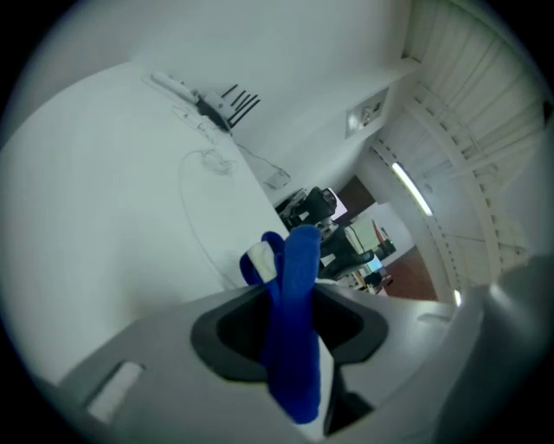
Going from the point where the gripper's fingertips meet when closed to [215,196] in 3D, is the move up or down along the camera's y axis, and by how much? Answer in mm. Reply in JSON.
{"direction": "up", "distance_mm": 101}

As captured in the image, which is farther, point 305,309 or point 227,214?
point 227,214

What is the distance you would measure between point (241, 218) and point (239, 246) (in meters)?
0.071

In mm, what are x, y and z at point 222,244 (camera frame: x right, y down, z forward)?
(-90, 36, 184)

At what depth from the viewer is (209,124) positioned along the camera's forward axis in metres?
0.402

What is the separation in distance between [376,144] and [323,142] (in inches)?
95.86

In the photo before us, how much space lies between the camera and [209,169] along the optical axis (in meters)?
0.263

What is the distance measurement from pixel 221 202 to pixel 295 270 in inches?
8.27

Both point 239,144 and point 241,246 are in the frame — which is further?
point 239,144

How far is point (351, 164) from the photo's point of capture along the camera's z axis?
2.903 metres

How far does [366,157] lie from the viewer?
9.777ft

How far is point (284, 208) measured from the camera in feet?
8.427

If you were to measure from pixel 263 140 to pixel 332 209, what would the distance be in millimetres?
1394

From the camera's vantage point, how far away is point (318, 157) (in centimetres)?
137.3

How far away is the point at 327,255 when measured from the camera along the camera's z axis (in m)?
1.395

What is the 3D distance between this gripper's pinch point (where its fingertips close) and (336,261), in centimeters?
143.7

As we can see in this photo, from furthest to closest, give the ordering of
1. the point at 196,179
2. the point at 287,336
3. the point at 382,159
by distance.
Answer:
the point at 382,159
the point at 196,179
the point at 287,336

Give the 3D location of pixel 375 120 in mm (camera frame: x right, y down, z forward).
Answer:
(1120, -1218, 1135)

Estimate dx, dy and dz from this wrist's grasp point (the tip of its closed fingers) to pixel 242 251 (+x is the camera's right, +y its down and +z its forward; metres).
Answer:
(-0.075, -0.001, 0.102)

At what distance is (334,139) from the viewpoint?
1.172 m

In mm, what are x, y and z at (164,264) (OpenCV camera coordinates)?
(-120, 45, 102)

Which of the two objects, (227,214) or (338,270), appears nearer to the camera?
(227,214)

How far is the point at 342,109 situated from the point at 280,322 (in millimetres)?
1325

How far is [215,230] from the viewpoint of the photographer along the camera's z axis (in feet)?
0.625

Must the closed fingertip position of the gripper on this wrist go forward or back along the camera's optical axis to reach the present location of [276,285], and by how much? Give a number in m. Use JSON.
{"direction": "back", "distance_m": 0.020}

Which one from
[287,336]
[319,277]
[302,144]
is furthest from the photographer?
[319,277]

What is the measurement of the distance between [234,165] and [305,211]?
170.8 centimetres
